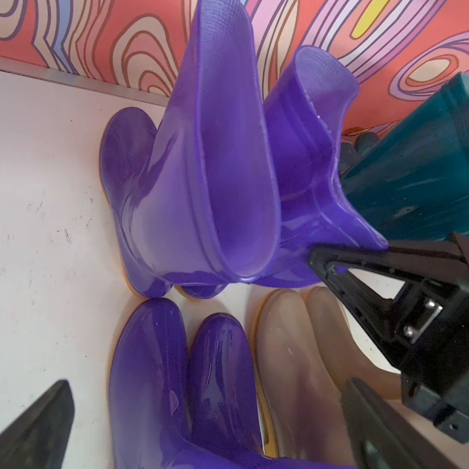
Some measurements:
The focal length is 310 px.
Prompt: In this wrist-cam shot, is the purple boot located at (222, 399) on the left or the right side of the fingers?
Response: Right.

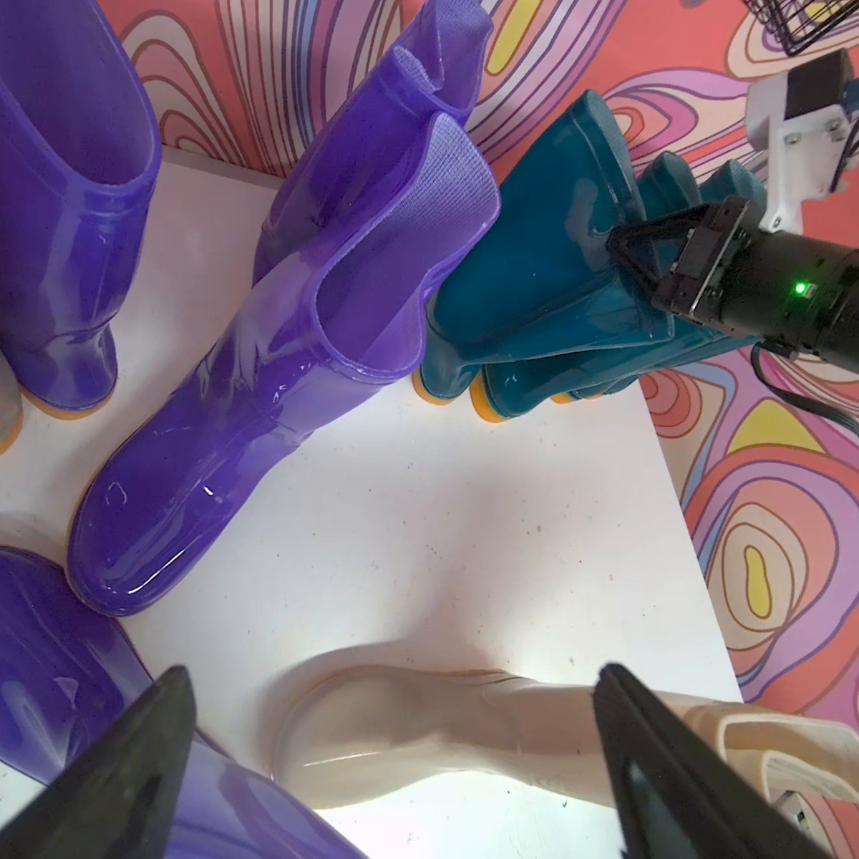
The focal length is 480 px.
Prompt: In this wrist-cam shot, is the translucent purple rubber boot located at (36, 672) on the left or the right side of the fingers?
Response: Left.

